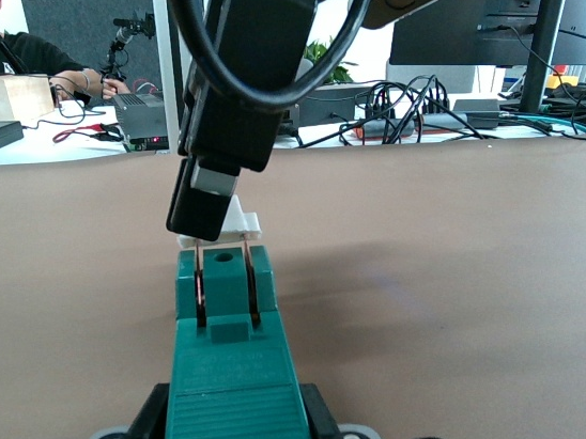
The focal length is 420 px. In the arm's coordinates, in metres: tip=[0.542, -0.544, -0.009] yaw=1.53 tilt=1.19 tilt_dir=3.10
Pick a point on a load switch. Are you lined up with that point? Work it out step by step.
Load switch: at (230, 366)
Going straight down, the gripper lands at: (238, 405)
Offset right in the image ≈ -0.002 m
Offset up in the image ≈ -0.011 m (measured parallel to the ground, though from here the point appears above the landing spot)
Image right, in the arm's axes = (cos(yaw), sin(yaw)) = (cos(1.53), sin(1.53)) = (0.041, 0.999)
Image up, in the arm's axes = (-sin(yaw), cos(yaw)) = (-0.999, 0.041)
Move = offset right × image right + offset up × image up = -0.002 × (0.041, 0.999) + (-0.011) × (-0.999, 0.041) = (0.011, -0.002) m
Target = tip + move = (0.542, -0.544) + (0.011, -0.002) = (0.553, -0.546) m
Length of the move = √(0.011² + (-0.002)²) = 0.011 m
Lined up (within 0.02 m)? 0.011 < 0.02, so yes
